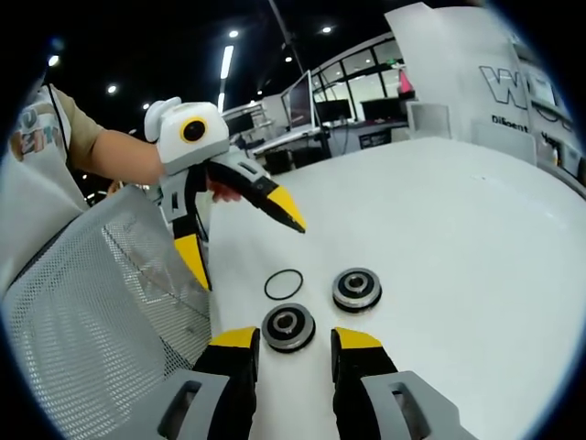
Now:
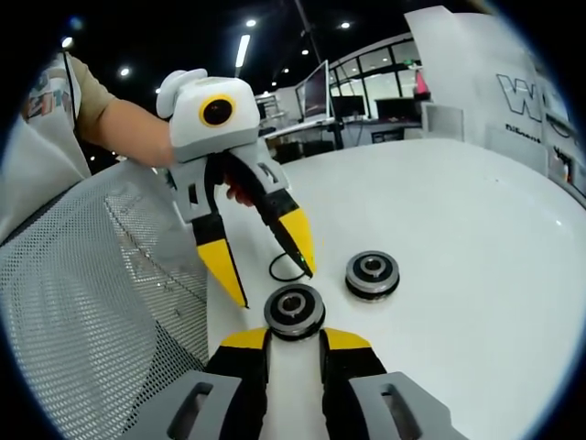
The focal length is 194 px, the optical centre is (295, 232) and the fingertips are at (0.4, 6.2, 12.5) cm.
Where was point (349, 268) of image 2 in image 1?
[334, 286]
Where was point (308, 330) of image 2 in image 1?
[301, 343]
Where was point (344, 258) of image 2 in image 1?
[331, 276]
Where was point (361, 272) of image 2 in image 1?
[345, 290]
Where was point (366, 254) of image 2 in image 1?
[350, 271]
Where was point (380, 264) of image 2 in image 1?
[362, 281]
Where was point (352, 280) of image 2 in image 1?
[337, 297]
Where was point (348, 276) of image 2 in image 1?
[334, 294]
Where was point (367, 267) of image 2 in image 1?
[351, 284]
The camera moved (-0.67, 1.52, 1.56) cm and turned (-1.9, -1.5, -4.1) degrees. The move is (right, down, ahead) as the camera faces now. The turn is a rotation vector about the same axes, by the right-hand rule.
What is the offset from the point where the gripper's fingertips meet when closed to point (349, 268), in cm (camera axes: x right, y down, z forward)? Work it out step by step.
Match in image 1: (334, 286)
Lens distortion: small
Corrected for the turn = (334, 286) rotated by (1.9, 1.5, 4.1) degrees = (335, 282)
Shift in x = 335 − 349 = -14 px
Pixels from centre = 335 − 295 = 40 px
Depth = (focal length × move right − pixels from centre × move ahead) ÷ shift = (194 × (-0.67) − 40 × 1.56) ÷ (-14) = (-129.98 − 62.4) ÷ (-14) = -192.38 ÷ (-14) = 13.7 cm
Right of the camera ≈ 4.0 cm
Down from the camera ≈ 2.6 cm
Offset = (right, down, depth) − fingertips = (4.0, 2.6, 13.7) − (0.4, 6.2, 12.5) = (3.6, -3.6, 1.2) cm
Is that point where the fingertips would close? no
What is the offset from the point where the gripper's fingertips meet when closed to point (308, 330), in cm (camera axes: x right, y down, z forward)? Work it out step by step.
Match in image 1: (301, 343)
Lens distortion: too large to triangulate
Estimated depth ≈ 11.3 cm
Right of the camera ≈ 0.8 cm
Down from the camera ≈ 6.2 cm
Offset = (right, down, depth) − fingertips = (0.8, 6.2, 11.3) − (0.4, 6.2, 12.5) = (0.4, 0.0, -1.2) cm
Is that point where the fingertips would close? yes
